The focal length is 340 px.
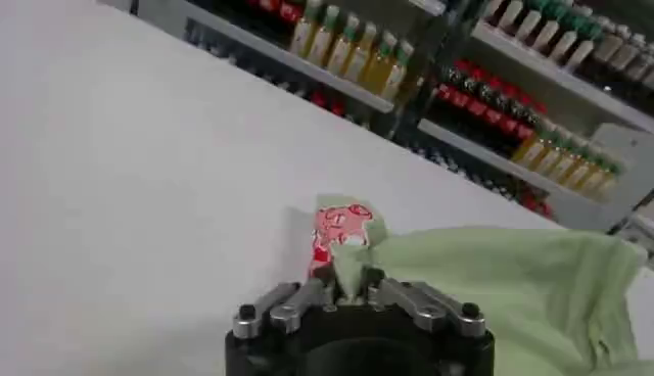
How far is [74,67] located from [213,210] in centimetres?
21.7

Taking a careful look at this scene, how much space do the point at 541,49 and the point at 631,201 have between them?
27.65 inches

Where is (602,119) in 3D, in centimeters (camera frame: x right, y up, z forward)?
(128.0, 34.2, 156.0)

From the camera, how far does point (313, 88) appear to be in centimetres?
142.1

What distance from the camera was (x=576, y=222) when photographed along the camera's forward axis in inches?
59.30

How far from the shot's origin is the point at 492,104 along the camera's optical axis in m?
1.250

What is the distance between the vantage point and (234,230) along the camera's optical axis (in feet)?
0.784

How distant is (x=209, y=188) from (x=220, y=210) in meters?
0.025

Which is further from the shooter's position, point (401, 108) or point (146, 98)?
point (401, 108)

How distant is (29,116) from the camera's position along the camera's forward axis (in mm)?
236

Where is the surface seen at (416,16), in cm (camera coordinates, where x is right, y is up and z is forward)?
(36.1, 71.7, 137.0)

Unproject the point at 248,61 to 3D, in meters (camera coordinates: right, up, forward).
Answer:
(-0.330, 0.545, 1.404)

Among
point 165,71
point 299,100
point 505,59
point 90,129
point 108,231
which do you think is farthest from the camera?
point 505,59

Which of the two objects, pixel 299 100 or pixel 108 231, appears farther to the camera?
pixel 299 100

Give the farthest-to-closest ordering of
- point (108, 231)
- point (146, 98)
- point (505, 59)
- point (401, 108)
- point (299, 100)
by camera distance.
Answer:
1. point (505, 59)
2. point (401, 108)
3. point (299, 100)
4. point (146, 98)
5. point (108, 231)

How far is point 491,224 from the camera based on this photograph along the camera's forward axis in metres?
0.476

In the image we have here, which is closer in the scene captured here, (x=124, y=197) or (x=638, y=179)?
(x=124, y=197)

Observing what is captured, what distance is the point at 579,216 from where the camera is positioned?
150.0 cm

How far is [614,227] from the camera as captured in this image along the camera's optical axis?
1.317 meters

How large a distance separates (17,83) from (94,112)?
0.181 ft

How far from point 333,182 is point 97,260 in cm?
23.0

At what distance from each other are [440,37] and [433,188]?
0.788 metres

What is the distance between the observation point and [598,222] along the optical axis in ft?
4.611
